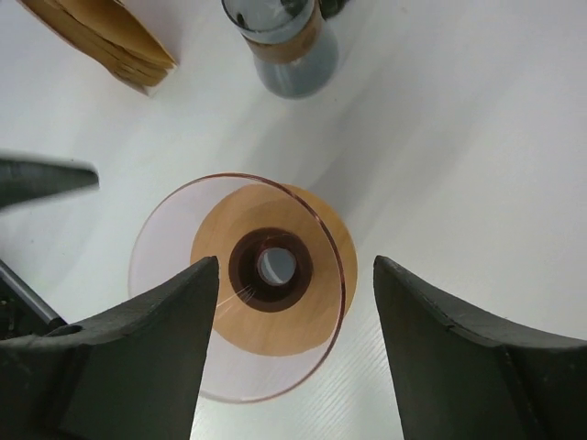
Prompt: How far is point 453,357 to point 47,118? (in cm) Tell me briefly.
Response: It comes to 54.2 cm.

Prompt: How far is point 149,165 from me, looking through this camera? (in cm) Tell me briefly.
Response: Estimated at 42.4 cm.

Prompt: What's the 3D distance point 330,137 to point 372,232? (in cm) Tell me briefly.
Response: My estimate is 11.0 cm.

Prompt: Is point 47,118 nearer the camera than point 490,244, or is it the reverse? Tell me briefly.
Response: Point 490,244 sits closer.

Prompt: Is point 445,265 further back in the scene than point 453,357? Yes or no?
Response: yes

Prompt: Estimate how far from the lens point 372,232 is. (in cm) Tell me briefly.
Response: The camera is 37.3 cm from point 372,232.

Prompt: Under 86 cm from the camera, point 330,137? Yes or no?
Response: yes

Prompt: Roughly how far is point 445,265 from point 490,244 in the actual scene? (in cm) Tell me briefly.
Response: 4.7 cm or so.

